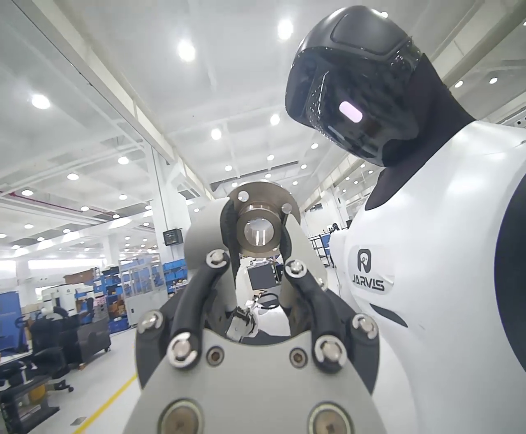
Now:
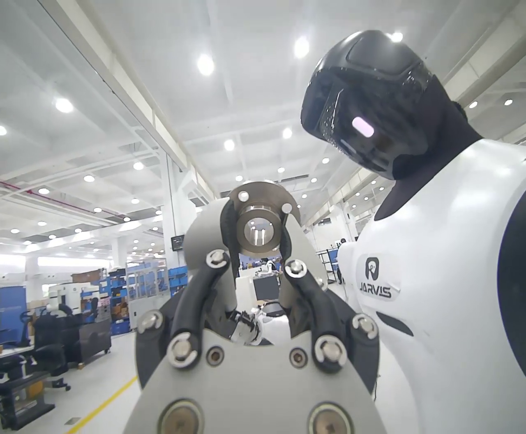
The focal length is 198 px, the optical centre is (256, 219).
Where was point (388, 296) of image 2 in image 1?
[382, 289]
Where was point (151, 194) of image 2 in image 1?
[139, 189]
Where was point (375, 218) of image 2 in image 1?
[366, 208]
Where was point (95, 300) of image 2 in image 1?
[90, 300]
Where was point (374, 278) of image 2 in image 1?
[366, 271]
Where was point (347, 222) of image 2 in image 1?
[338, 207]
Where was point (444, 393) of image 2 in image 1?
[440, 382]
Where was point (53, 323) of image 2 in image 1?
[49, 326]
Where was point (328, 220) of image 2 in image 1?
[320, 206]
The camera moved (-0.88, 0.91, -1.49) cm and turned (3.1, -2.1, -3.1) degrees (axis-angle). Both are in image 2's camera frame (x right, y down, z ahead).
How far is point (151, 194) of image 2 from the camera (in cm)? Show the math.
In image 1: (139, 189)
Lens distortion: small
Without the rotation = (139, 189) rotated by (-3.1, 2.1, 3.1) degrees = (151, 194)
Shift in x = 151 - 151 = 0 px, too small to triangulate
Estimated depth: about 618.0 cm
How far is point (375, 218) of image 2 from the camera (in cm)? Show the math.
In image 1: (366, 208)
Lens distortion: small
Without the rotation = (366, 208) rotated by (-3.1, 2.1, 3.1) degrees = (376, 225)
Shift in y = 225 - 218 = 7 px, too small to triangulate
Estimated depth: about 31.2 cm
